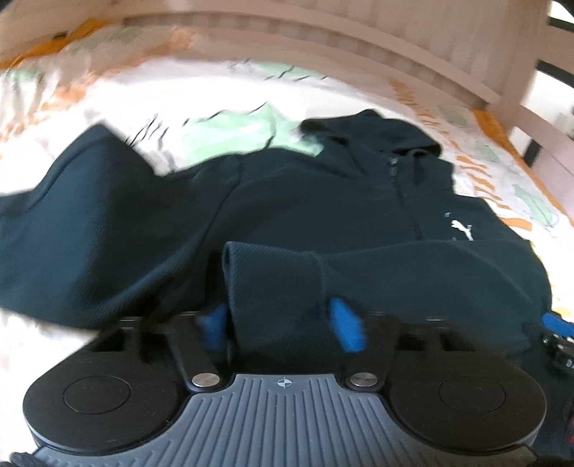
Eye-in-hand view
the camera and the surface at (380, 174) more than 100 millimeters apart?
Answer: Yes.
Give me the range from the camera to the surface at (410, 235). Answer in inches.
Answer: 9.0
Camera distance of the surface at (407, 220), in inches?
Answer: 9.5
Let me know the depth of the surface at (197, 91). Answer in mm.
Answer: 373
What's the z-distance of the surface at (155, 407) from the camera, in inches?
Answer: 1.9
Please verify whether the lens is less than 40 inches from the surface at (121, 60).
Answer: Yes.
